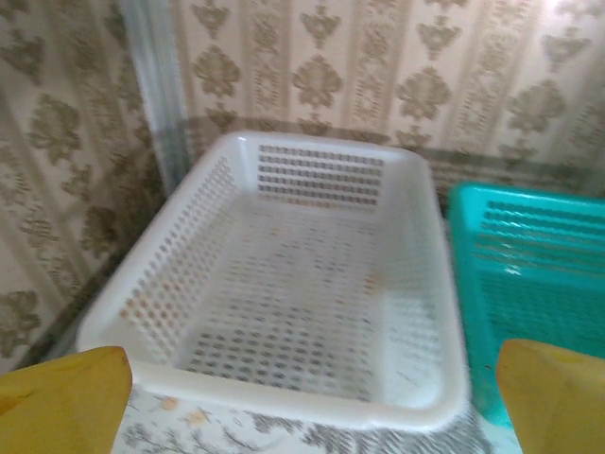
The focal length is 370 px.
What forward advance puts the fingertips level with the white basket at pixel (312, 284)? 28.2 cm
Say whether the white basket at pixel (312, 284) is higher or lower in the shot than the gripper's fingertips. higher
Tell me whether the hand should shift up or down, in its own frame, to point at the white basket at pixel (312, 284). down
